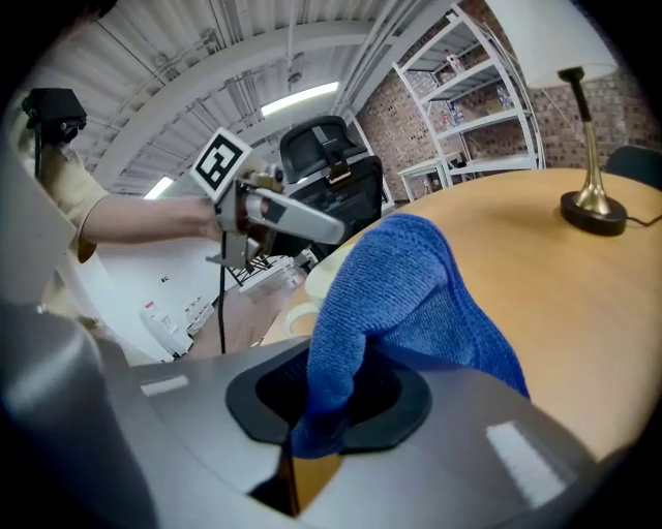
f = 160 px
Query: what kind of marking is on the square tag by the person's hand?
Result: it has a black and white blocky pattern, like a fiducial marker.
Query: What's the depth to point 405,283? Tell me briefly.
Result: Along the camera's viewing axis, point 405,283 is 7.5 cm out.
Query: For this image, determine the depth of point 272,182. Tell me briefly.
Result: Point 272,182 lies at roughly 17.8 cm from the camera.
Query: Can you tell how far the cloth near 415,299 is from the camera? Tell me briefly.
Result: The cloth near 415,299 lies at roughly 7.5 cm from the camera.
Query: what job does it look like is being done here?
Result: wiping or handling a cloth at a table
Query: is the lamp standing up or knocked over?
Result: the lamp is standing upright on the table.
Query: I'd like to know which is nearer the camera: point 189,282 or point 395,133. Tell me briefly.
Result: Of the two, point 189,282 and point 395,133, the one nearest the camera is point 395,133.
